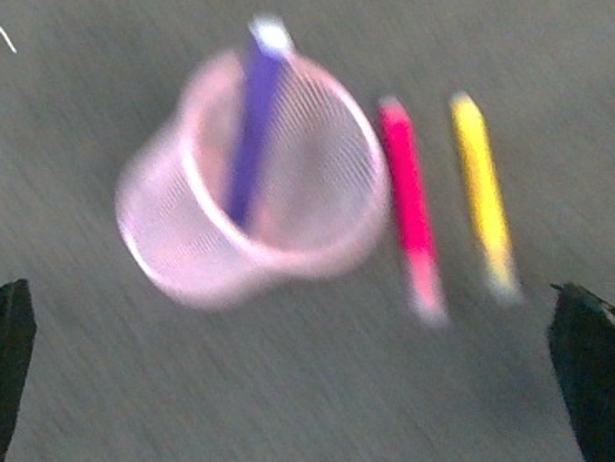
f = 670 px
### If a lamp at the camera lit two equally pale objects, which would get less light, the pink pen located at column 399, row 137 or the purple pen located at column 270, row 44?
the pink pen

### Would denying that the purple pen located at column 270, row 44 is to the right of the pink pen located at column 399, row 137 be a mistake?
no

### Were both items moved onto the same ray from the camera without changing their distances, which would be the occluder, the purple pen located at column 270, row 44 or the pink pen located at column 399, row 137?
the purple pen

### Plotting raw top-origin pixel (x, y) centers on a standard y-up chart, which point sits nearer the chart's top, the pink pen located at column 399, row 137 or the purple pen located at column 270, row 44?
the pink pen

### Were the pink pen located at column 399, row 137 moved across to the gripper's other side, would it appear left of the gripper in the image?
yes

